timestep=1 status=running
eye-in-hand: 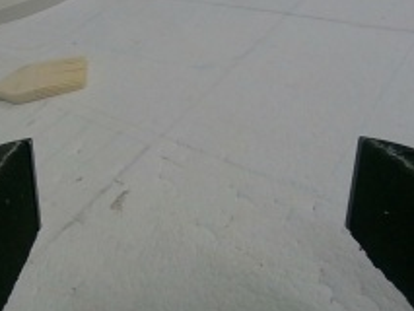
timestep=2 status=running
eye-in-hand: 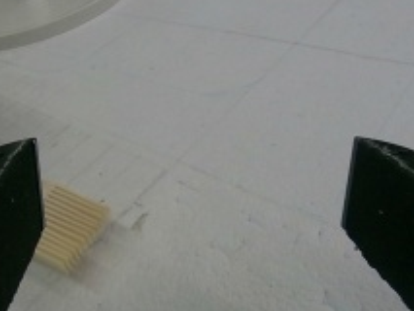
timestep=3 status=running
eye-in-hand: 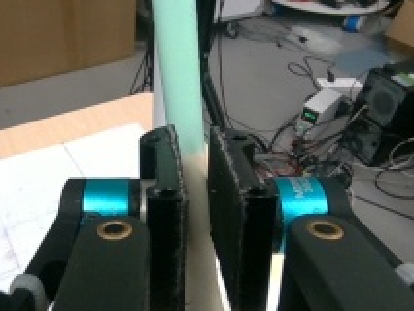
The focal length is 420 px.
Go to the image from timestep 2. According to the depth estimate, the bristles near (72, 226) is 16.5 centimeters from the camera.
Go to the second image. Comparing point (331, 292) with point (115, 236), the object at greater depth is point (115, 236).
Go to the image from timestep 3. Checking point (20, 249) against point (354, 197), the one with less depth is point (20, 249).
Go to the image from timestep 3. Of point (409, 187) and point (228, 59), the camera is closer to point (409, 187).
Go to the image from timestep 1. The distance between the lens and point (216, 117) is 19.8 centimeters.
